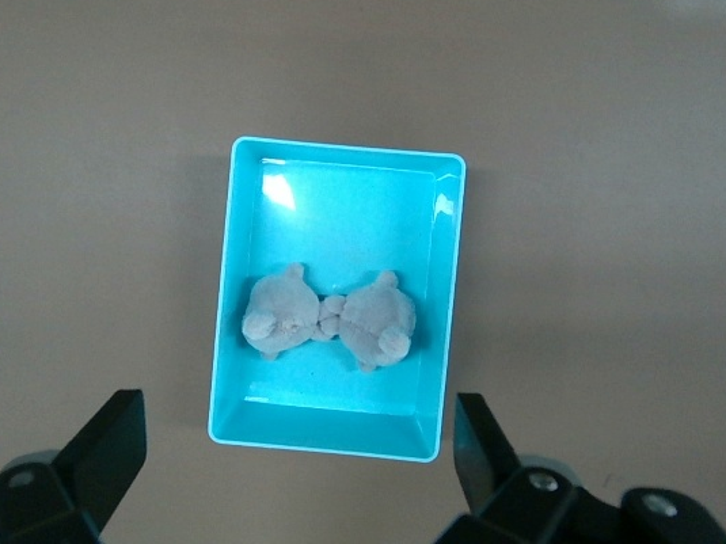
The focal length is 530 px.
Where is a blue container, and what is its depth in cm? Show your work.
Position in the image: (224, 301)
Edges: (218, 288), (453, 310)
Span in the image = sqrt((453 - 218)^2 + (310 - 288)^2) = 236 px
Actual span: about 24.6 cm
Distance = focal length * actual span / span in the image = 530 * 24.6 / 236 = 55.2 cm
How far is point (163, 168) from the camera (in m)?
0.644
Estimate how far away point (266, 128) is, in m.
0.644
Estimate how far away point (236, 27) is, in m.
0.642
